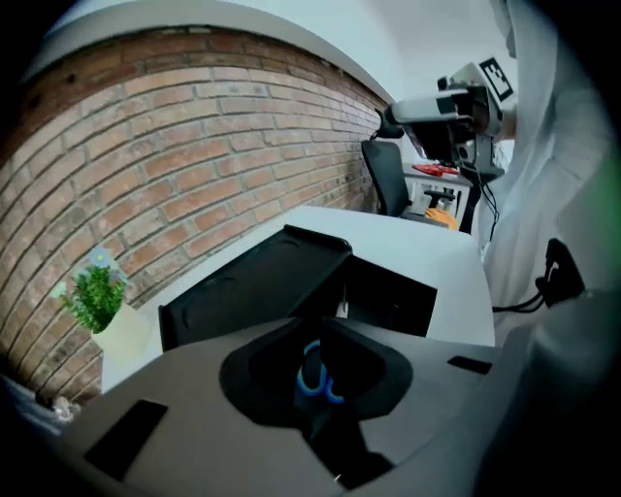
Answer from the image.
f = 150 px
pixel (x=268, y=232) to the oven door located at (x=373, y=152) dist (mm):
Not in the image.
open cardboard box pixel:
Open cardboard box not found.
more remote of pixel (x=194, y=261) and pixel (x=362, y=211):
pixel (x=362, y=211)
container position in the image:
(x=254, y=287)
